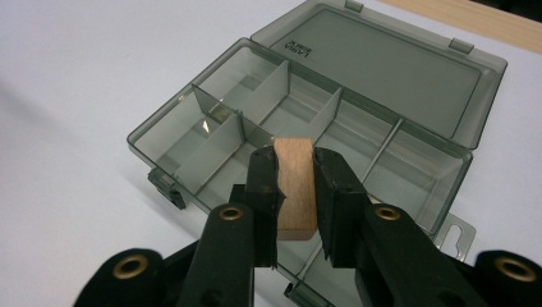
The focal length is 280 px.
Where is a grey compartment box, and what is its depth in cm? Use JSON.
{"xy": [389, 97], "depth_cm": 24.7}
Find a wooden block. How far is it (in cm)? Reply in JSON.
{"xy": [298, 224], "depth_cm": 8.9}
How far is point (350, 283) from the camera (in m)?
0.180
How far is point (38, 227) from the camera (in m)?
0.205
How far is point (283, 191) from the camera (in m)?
0.093
